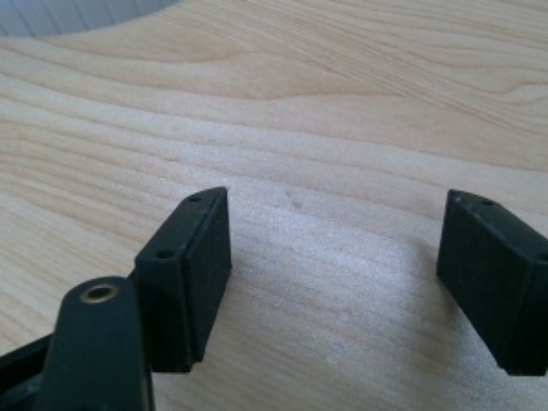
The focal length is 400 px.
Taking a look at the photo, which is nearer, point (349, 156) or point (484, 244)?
point (484, 244)

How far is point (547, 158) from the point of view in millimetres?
119

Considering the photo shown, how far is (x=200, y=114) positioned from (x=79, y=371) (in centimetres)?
9.9

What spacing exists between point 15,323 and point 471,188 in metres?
0.130

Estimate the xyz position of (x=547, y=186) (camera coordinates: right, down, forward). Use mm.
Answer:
(83, -6, 115)

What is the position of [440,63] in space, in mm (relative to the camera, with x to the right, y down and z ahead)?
(62, -52, 142)

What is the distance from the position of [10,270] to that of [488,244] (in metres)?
0.119

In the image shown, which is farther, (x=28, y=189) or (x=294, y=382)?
(x=28, y=189)

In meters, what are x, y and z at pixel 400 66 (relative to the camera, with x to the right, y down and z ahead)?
(0.046, -0.051, 0.142)

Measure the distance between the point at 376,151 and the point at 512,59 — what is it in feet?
0.228

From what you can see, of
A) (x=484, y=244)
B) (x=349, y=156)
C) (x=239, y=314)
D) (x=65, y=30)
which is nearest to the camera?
(x=484, y=244)

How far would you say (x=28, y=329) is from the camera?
10.4 cm

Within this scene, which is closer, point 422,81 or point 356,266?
point 356,266

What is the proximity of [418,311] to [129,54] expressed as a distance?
134 millimetres

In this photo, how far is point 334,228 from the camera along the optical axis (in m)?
0.112

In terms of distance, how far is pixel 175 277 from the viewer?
0.218 feet

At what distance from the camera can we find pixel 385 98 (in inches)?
5.31

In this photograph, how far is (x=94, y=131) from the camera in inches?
5.29

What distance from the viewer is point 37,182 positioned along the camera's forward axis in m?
0.125

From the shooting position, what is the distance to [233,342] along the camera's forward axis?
3.88 inches

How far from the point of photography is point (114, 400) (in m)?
0.047

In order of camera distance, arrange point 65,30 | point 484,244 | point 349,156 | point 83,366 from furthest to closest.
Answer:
point 65,30, point 349,156, point 484,244, point 83,366
